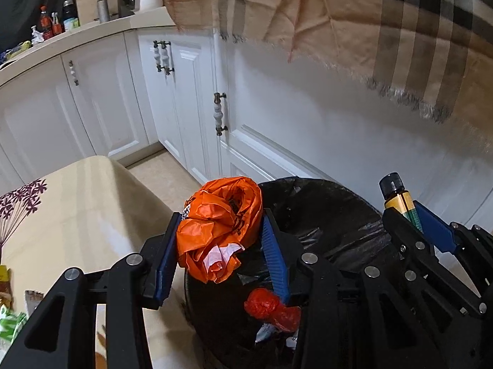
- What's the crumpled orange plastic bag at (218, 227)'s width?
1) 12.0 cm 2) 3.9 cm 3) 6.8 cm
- 2
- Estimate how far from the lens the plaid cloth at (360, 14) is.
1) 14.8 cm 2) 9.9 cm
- 1
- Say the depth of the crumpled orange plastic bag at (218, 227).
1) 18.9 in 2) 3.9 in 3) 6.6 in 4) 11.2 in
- 2
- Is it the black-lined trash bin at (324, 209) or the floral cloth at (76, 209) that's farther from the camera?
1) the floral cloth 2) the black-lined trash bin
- 2
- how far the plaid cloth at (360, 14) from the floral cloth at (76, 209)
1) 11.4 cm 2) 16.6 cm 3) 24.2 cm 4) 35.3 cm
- 4
